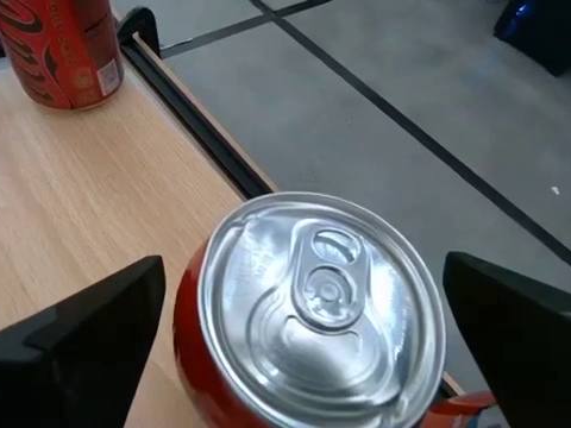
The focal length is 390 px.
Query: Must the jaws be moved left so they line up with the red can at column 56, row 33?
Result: yes
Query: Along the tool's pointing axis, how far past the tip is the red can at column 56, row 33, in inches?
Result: 5.2 in
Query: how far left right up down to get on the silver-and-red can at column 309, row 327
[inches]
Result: right by 0.0 in, down by 0.4 in
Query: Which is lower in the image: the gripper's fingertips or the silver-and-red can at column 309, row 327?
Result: the silver-and-red can at column 309, row 327
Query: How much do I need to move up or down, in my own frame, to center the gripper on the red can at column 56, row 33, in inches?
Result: up by 2.9 in
